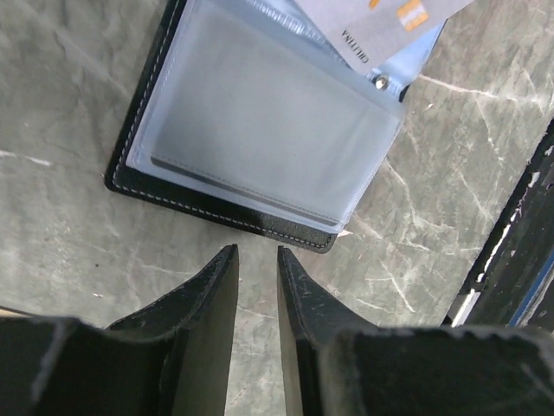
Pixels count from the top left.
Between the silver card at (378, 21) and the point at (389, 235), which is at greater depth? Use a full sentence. As for the silver card at (378, 21) and the point at (389, 235), the farther away is the point at (389, 235).
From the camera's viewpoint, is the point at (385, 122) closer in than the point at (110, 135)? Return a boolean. False
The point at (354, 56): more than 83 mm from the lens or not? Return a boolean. True
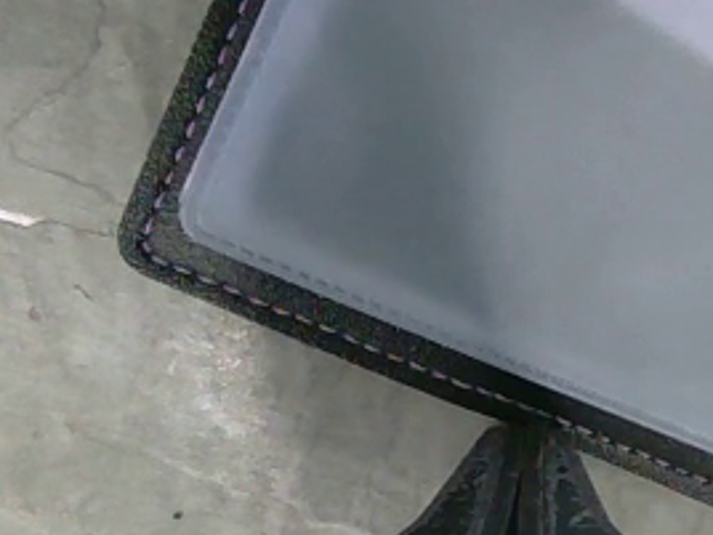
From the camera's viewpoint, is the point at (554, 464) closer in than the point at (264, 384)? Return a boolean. True
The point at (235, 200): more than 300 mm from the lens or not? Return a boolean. False
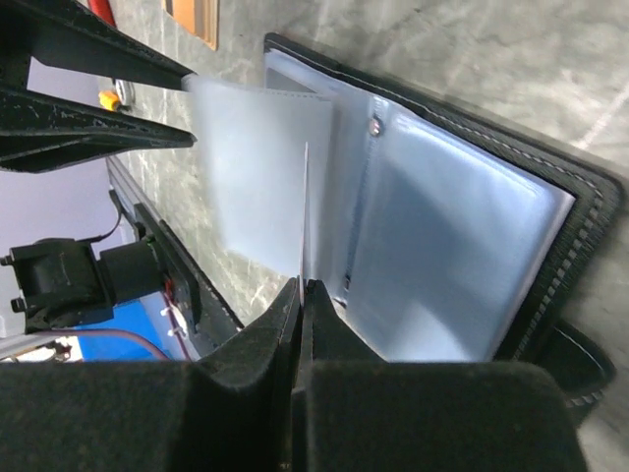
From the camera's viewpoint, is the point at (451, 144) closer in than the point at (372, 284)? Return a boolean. True
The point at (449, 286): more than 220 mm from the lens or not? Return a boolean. False
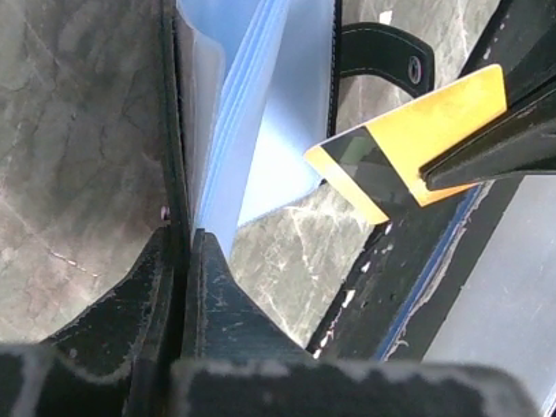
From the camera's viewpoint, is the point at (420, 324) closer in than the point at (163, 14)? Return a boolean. False
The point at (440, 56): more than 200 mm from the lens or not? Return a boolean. True
